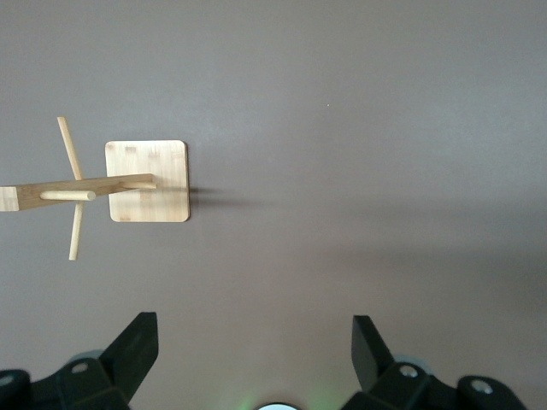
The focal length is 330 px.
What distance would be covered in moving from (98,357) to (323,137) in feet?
1.876

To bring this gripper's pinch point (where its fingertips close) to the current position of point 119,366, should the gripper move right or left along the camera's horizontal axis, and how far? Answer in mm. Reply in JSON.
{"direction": "left", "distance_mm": 45}

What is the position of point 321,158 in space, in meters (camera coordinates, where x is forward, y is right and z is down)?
(0.638, 0.088, -0.097)

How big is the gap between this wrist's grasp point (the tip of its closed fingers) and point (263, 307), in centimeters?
54.0

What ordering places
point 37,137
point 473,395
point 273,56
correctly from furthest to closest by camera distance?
1. point 37,137
2. point 273,56
3. point 473,395

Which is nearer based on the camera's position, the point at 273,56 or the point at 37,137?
the point at 273,56

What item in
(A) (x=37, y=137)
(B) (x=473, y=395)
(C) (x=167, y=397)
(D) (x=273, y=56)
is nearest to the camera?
(B) (x=473, y=395)

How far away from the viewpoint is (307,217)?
0.655m

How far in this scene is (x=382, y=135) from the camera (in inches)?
24.67

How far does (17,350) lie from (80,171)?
56.0cm

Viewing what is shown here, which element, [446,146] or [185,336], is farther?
[185,336]

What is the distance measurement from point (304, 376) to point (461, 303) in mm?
357

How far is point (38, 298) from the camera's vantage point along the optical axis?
707mm

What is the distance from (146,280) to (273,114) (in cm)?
42.7

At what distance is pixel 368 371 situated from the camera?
0.124 metres

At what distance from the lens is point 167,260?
68.1 cm

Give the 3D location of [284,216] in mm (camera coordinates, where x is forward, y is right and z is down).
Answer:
(657, 16, 16)

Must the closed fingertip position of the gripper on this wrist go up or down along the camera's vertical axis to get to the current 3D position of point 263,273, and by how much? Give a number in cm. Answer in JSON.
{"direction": "down", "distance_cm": 7.0}

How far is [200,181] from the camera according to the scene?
65.6cm

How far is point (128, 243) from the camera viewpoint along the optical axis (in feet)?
2.233

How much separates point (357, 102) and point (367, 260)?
30.7 centimetres

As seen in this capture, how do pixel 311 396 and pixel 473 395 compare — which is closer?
pixel 473 395

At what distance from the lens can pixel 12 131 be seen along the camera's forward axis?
2.163 ft

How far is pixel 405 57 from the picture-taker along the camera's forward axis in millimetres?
606

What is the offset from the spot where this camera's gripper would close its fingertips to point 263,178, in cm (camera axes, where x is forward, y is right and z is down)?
(48.5, -1.4, -12.0)

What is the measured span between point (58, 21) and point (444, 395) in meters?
0.815

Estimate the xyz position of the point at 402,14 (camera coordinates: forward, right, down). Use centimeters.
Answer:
(59.6, 23.0, -35.2)
